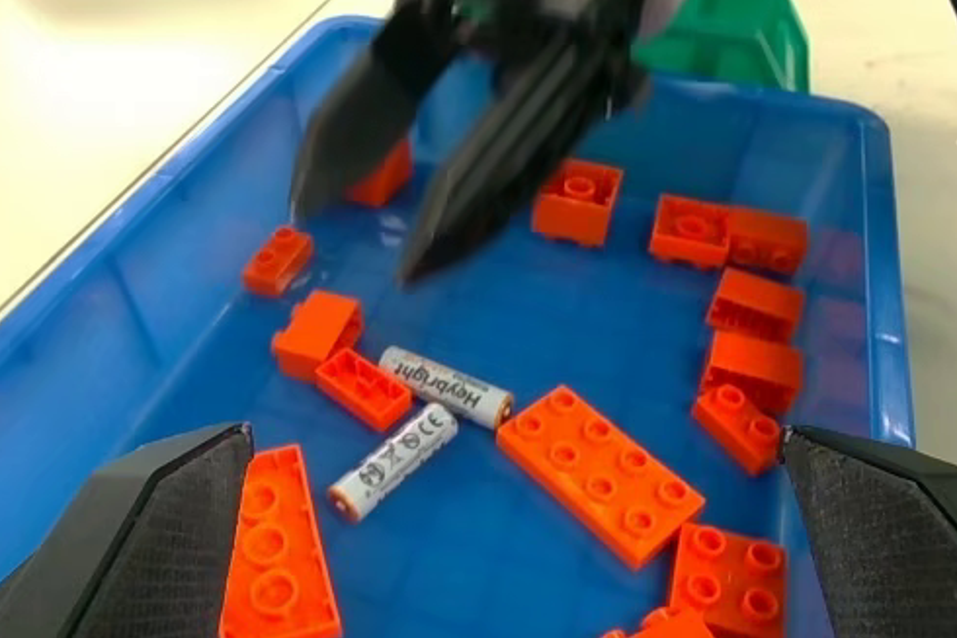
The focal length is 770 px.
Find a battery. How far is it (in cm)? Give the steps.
Position in the image: (432, 428)
Endpoints: (339, 508), (450, 415)
Apparent size = sqrt((450 - 339)**2 + (508 - 415)**2) = 145 px
True size ~ 4.5 cm
Distance = focal length * true size / apparent size = 770 * 4.5 / 145 = 23.9 cm
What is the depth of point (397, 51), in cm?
23.0
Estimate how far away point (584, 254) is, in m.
0.311
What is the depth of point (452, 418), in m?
0.244
